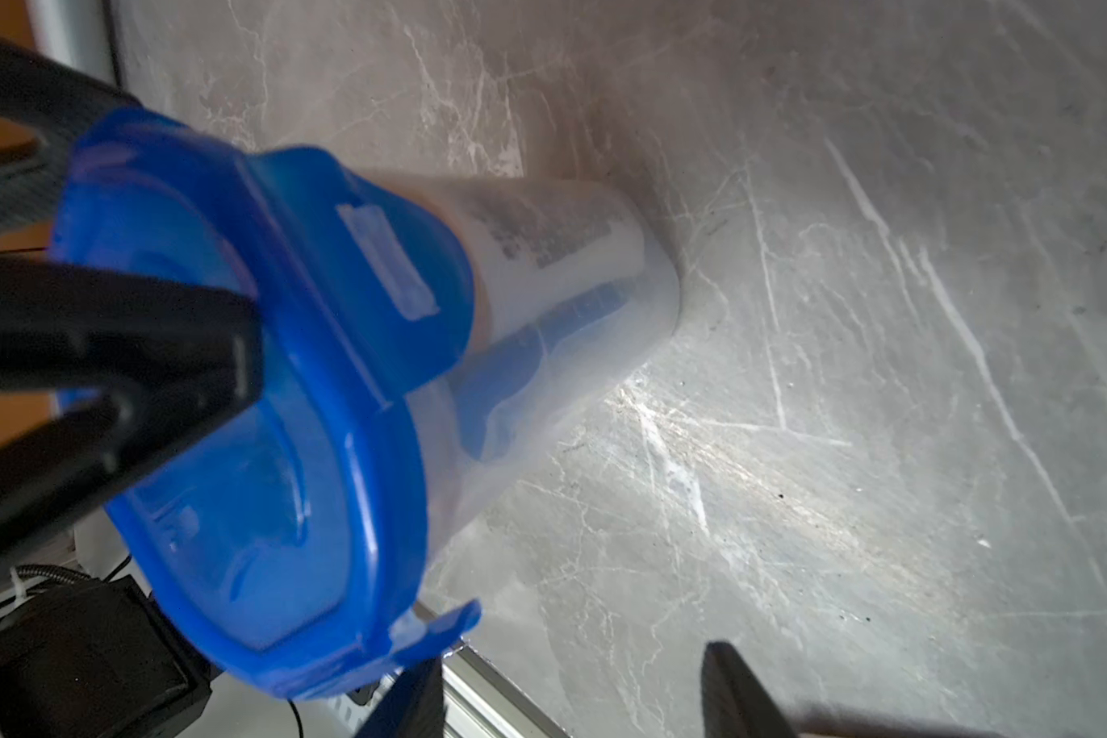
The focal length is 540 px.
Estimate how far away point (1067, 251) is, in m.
0.141
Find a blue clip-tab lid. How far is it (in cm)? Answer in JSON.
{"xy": [184, 222], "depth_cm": 6.9}
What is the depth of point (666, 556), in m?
0.223
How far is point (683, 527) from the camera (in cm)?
21.6
